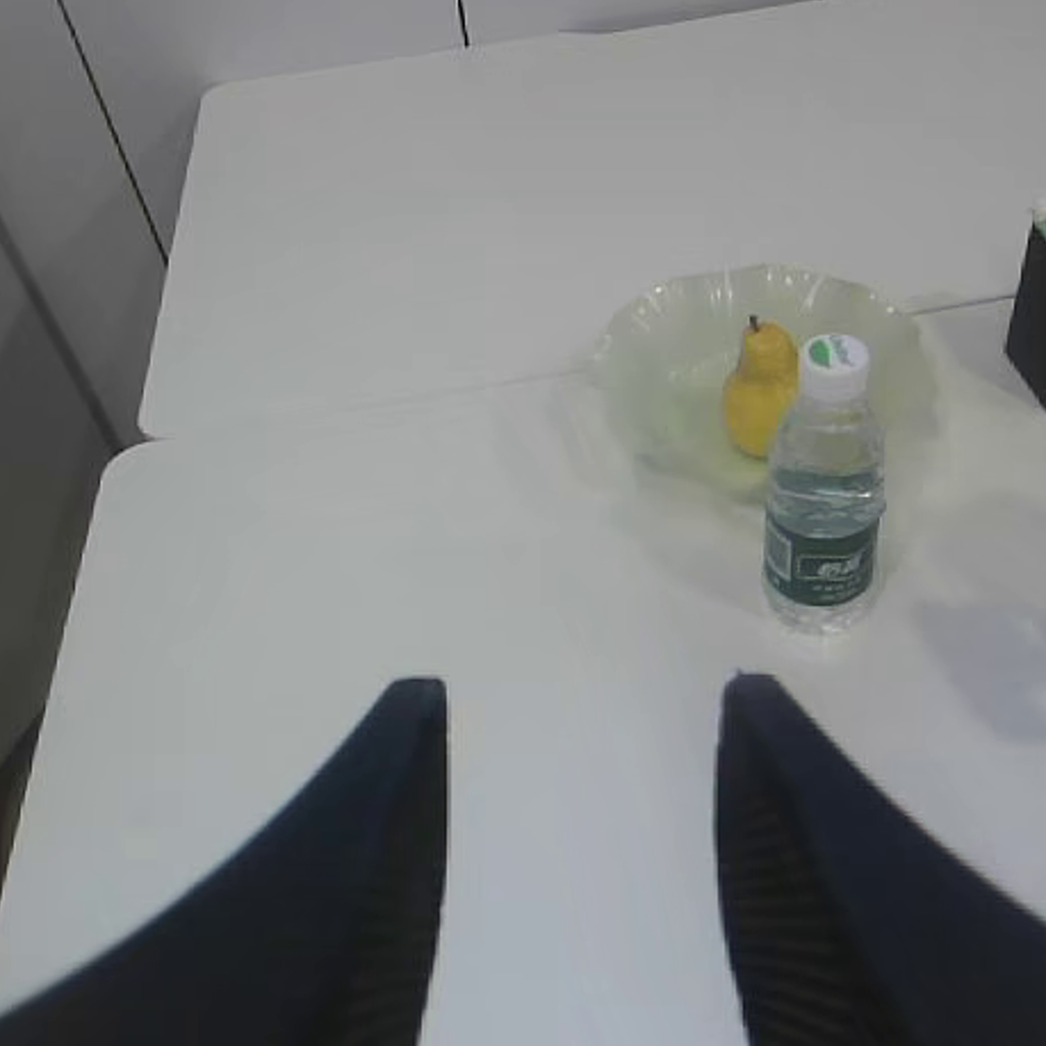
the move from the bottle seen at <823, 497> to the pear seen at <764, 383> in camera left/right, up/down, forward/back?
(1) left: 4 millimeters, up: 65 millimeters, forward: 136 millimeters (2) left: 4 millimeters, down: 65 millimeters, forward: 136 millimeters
1

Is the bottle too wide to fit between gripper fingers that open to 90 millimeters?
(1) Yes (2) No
2

